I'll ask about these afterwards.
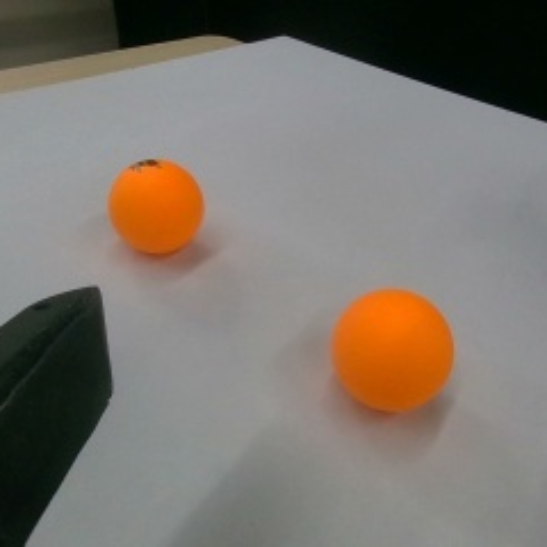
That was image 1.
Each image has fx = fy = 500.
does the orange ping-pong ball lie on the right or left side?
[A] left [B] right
B

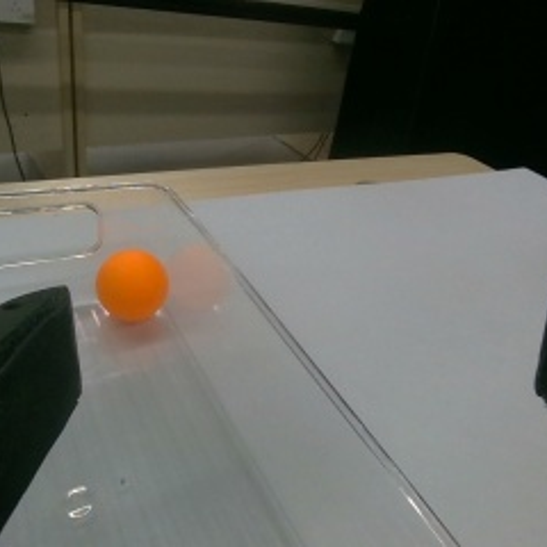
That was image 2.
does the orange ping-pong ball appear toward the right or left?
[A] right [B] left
B

